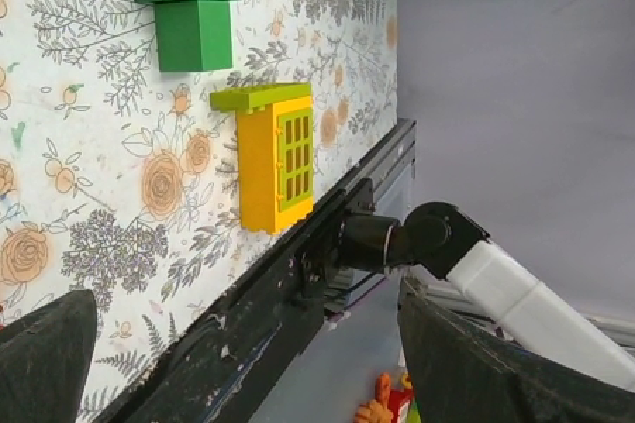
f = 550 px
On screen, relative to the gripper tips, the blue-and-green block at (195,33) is higher.
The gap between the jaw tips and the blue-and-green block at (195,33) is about 210 mm.
